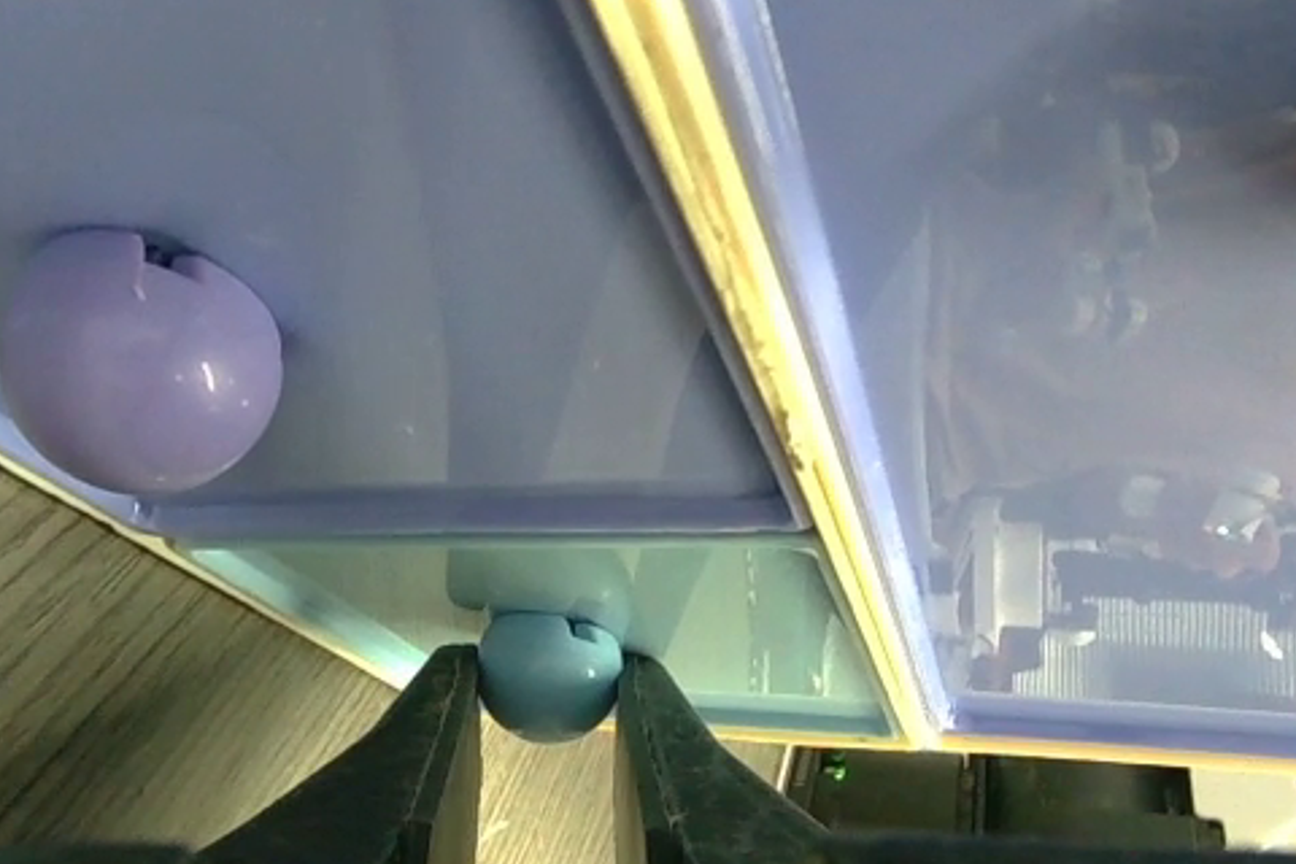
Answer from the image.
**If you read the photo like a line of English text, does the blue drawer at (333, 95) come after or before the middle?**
Before

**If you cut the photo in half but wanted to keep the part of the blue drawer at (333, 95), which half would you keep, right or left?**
Left

